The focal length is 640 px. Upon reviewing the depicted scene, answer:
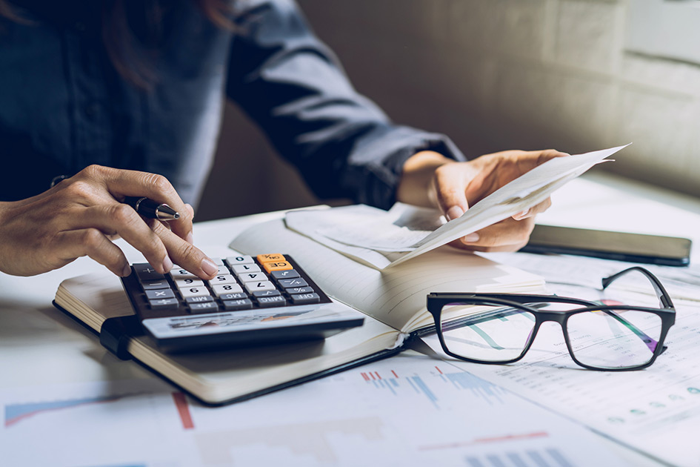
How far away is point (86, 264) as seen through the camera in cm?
67

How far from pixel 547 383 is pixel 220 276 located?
0.26 metres

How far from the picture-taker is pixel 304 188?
193 cm

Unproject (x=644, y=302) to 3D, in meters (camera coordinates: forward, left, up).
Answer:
(0.58, -0.27, -0.06)

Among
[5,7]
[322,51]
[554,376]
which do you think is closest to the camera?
[554,376]

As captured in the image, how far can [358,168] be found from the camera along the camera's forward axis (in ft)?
3.20

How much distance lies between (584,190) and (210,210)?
4.69ft

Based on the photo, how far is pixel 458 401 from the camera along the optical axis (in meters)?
0.43

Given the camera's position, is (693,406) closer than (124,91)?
Yes

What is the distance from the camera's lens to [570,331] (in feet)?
1.71

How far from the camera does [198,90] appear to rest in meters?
1.14

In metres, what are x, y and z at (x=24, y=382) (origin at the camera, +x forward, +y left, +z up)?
(0.44, 0.22, -0.10)

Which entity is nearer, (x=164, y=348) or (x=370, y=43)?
(x=164, y=348)

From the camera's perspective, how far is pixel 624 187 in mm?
1014

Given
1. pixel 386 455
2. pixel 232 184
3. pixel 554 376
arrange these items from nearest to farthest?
pixel 386 455, pixel 554 376, pixel 232 184

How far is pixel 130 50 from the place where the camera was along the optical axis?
3.26ft

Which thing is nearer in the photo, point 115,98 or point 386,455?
point 386,455

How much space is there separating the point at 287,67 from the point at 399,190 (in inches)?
15.2

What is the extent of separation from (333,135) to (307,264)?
0.50 meters

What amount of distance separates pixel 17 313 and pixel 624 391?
19.0 inches

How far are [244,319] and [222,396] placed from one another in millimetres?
55

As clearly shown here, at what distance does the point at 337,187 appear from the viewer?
1.06 metres

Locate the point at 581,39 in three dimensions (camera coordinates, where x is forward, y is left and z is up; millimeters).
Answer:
(1093, -393, 329)
